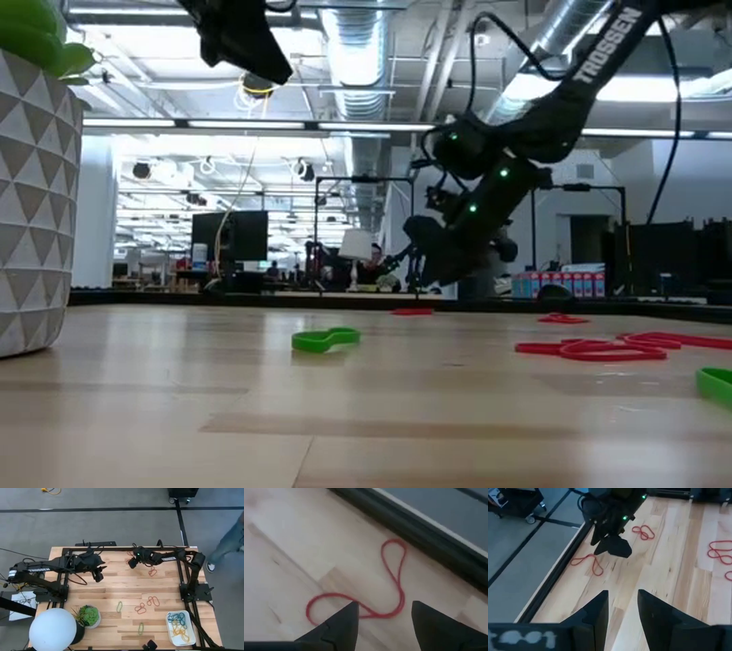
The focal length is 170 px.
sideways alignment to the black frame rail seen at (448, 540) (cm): right by 6.5
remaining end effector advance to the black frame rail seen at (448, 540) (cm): 7.1
